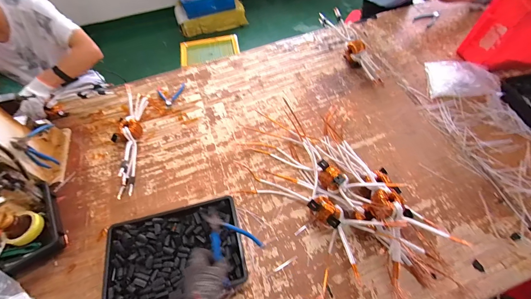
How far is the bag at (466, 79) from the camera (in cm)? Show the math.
Endpoints: (427, 81), (499, 79)
Actual span ≈ 29.4 cm
Apparent span = √((499 − 427)² + (81 − 79)²) = 72 px
Focal length ≈ 260 px
Depth = focal length × actual span / apparent span = 260 × 29.4 / 72 = 106.2 cm
